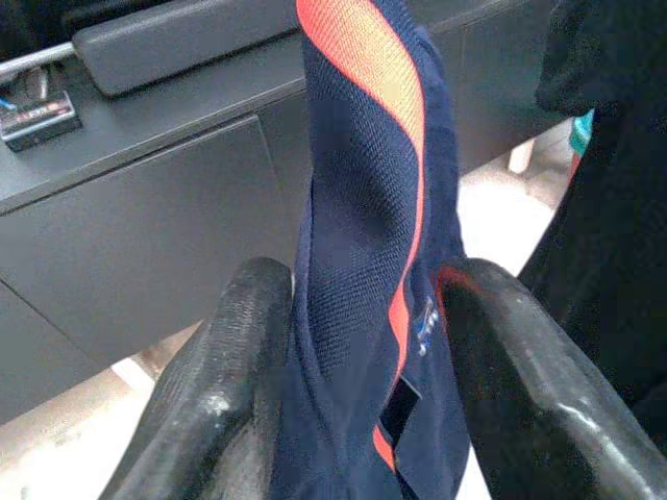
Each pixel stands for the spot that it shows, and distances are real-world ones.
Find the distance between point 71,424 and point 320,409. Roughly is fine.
That's roughly 0.98 m.
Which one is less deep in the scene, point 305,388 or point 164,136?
It looks like point 305,388 is nearer.
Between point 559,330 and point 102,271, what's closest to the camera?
Point 559,330.
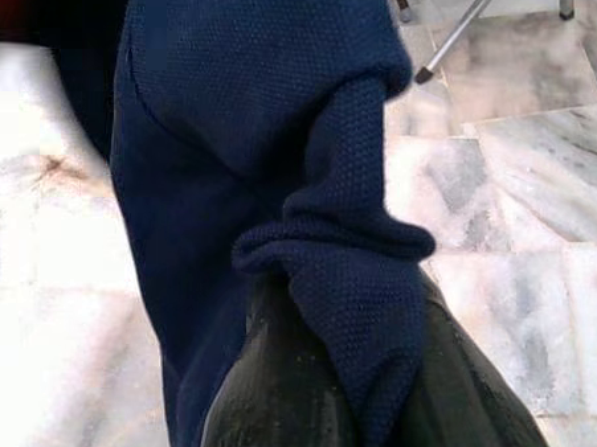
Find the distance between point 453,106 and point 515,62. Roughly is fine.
That's roughly 0.21 m.
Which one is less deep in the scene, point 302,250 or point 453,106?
It looks like point 302,250 is nearer.
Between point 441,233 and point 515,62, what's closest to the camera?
Point 441,233.
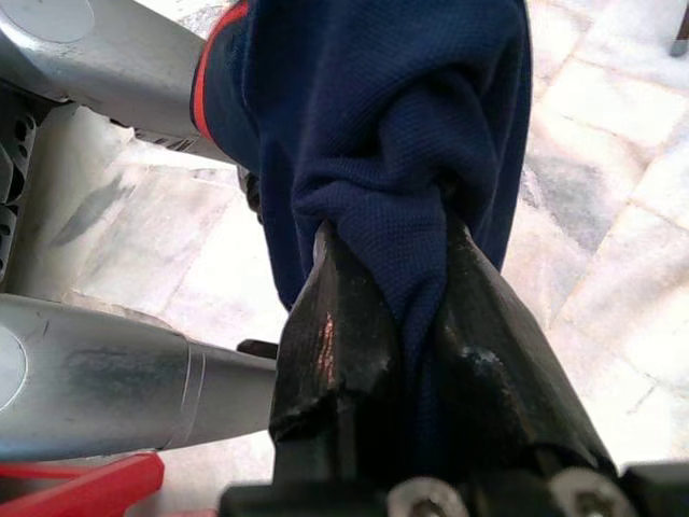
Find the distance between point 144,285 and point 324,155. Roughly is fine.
That's roughly 1.00 m.
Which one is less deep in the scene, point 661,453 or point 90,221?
It looks like point 661,453 is nearer.
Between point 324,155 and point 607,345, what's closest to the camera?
Point 324,155.
